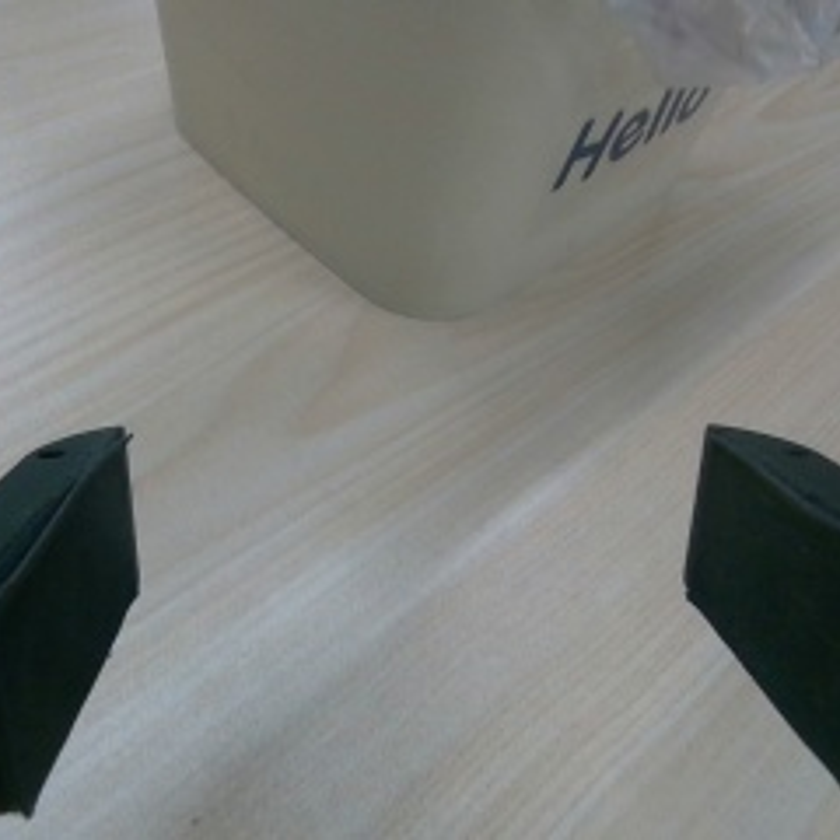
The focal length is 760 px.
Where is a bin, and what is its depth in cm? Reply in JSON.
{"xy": [404, 159], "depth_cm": 18.0}
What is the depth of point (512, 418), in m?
0.202
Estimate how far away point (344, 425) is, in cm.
19.6
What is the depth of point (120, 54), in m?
0.287
